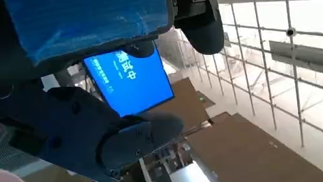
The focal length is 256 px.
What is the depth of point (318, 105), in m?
3.061
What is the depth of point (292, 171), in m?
2.440
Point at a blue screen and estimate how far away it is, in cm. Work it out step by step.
Position in the image: (130, 77)
Edges: (100, 90), (164, 67)
Span in the image = sqrt((164 - 100)^2 + (90 - 67)^2) = 68 px
True span: about 36.2 cm
Distance = focal length * true span / span in the image = 256 * 36.2 / 68 = 136.3 cm
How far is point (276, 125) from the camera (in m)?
3.594
